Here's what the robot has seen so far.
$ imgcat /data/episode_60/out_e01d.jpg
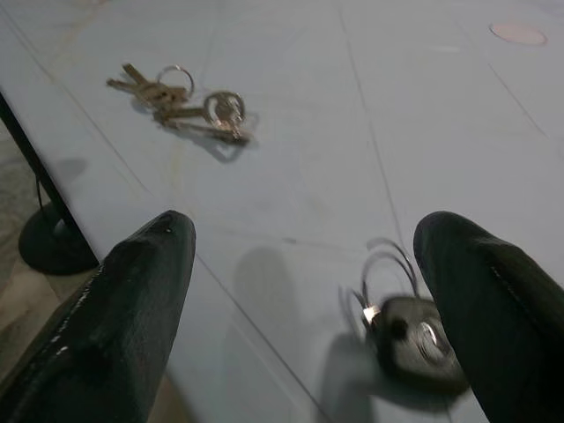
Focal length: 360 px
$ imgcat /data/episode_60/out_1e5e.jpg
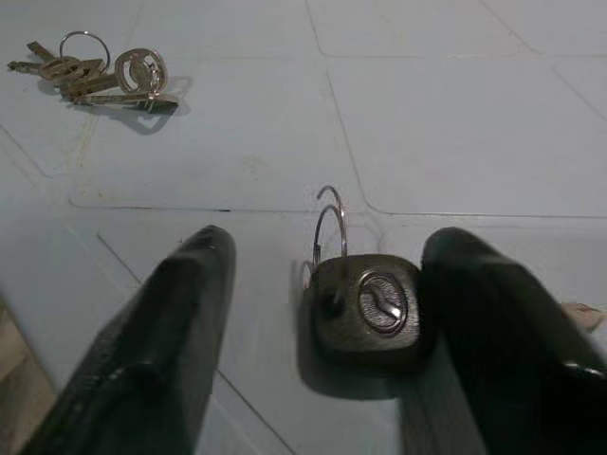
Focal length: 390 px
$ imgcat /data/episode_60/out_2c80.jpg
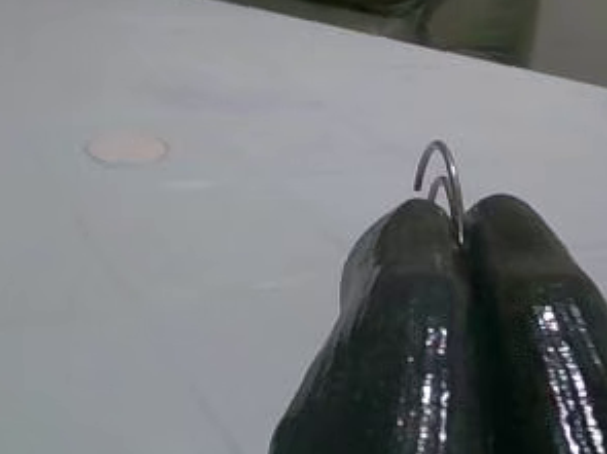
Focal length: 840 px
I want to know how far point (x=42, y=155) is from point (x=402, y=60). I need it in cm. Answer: approx. 42.8 centimeters
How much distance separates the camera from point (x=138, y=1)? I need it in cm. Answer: approx. 88.0 centimeters
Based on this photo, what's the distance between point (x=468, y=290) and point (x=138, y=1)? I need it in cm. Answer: approx. 86.0 centimeters
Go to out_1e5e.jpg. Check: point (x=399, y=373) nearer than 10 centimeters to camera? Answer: yes
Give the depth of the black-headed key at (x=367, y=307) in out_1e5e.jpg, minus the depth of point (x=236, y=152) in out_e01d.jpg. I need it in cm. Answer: -8.6 centimeters
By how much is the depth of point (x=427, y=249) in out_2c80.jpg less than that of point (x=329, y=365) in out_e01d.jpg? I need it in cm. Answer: 3.0 centimeters
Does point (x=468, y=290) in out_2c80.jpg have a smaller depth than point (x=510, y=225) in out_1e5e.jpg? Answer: yes
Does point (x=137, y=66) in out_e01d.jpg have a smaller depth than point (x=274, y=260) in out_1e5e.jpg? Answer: no
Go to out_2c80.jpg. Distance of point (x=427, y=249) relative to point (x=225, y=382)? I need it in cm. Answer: approx. 23.1 centimeters
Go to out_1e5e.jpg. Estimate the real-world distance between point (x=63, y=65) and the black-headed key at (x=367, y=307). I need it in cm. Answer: approx. 18.1 centimeters
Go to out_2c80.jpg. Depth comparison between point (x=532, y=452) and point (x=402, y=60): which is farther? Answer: point (x=402, y=60)
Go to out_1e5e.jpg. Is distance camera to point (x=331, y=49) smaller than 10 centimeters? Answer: no
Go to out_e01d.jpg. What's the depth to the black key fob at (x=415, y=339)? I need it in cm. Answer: approx. 11.0 centimeters
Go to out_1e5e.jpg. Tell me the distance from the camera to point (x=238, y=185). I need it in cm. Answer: approx. 13.7 centimeters
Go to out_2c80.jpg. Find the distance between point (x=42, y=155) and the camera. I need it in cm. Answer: approx. 46.1 centimeters
